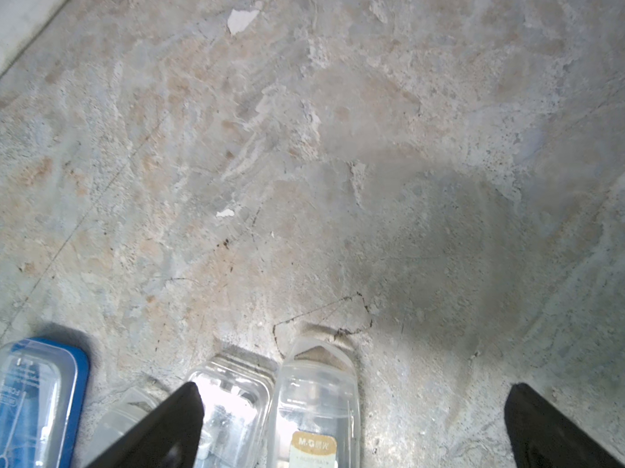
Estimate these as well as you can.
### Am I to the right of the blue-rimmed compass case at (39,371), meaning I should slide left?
yes

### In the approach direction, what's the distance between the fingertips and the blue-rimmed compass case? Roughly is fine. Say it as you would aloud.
six centimetres

